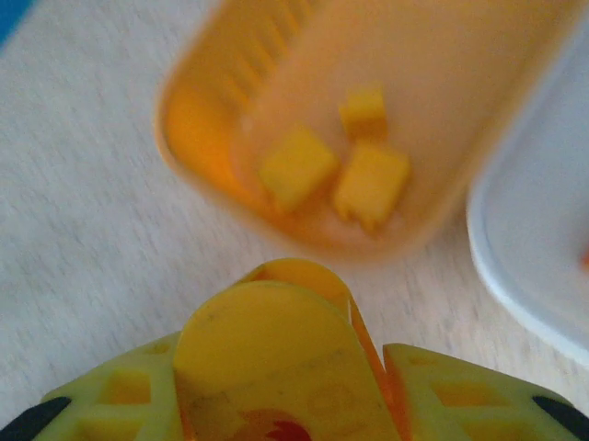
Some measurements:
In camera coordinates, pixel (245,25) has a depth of 21.4 centimeters.
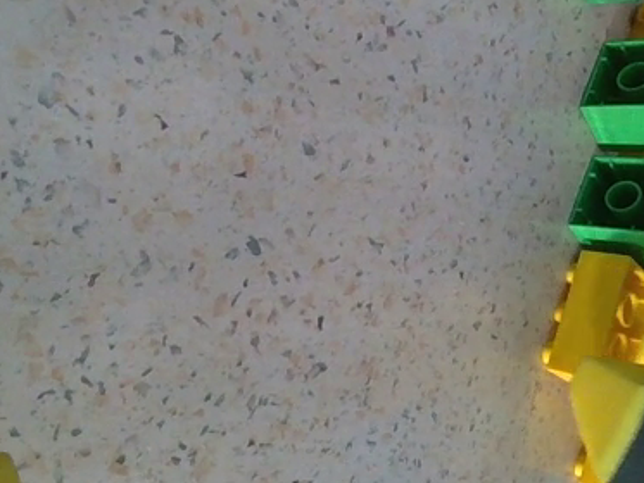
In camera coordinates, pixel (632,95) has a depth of 24.0 centimeters.
